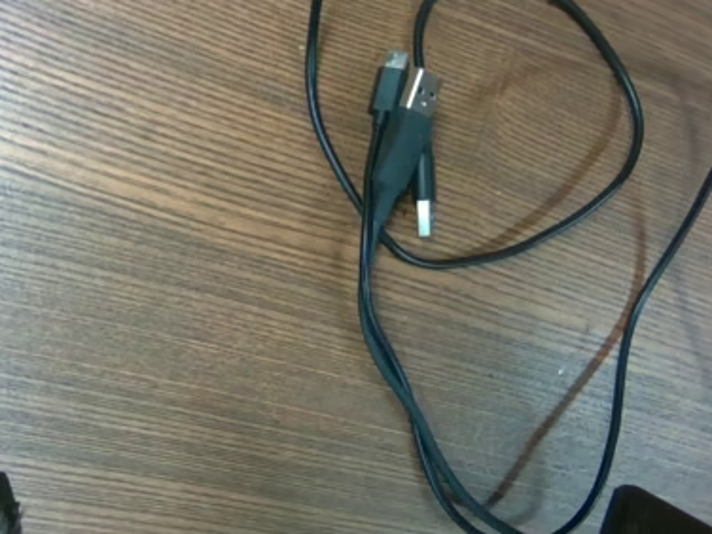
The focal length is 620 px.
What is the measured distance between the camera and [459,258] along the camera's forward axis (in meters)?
0.230

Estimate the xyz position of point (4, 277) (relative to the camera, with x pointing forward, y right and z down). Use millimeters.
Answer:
(189, -112, 3)

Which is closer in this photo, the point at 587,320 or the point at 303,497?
the point at 303,497

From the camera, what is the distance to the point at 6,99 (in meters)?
0.187

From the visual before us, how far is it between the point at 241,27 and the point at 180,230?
0.070 m

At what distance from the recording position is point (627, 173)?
24.8cm

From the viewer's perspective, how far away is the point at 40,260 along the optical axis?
191 millimetres

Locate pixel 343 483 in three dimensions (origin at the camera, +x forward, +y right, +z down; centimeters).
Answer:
(22.3, -0.5, 8.0)

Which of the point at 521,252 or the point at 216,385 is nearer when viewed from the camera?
the point at 216,385

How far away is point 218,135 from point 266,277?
1.98 inches

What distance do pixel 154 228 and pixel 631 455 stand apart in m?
0.210

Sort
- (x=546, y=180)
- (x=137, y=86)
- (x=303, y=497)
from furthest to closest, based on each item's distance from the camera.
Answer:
(x=546, y=180), (x=303, y=497), (x=137, y=86)

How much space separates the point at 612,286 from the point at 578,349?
2.8 cm

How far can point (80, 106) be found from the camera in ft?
0.634

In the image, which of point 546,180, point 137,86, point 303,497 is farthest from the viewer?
point 546,180

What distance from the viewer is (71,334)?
195mm

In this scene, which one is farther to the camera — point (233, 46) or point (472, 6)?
point (472, 6)

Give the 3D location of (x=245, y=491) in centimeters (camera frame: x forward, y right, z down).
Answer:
(21.3, -3.9, 8.0)

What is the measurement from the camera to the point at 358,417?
223 mm

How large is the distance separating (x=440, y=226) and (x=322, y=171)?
48 millimetres

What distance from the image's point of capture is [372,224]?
8.53 inches

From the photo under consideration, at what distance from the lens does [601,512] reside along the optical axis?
25.4 centimetres

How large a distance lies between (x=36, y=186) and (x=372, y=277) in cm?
11.6
